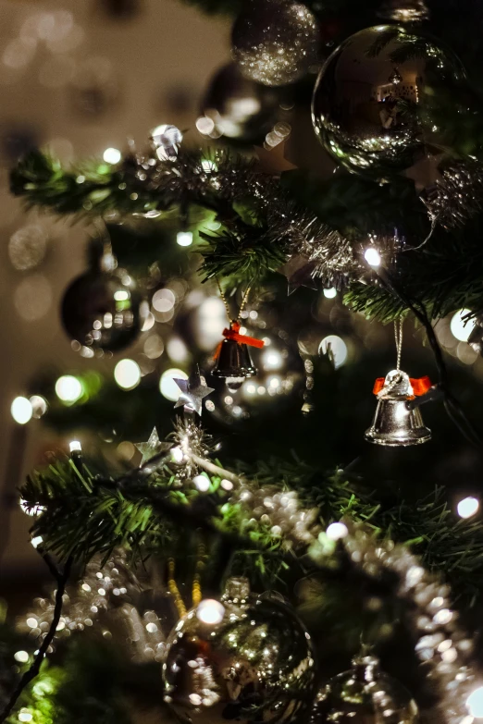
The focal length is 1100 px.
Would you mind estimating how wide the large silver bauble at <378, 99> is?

Around 3 inches.

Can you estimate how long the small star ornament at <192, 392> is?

Around 1 inch.

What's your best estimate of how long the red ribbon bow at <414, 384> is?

Around 1 inch.

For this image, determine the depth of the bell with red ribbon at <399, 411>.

Around 21 inches.

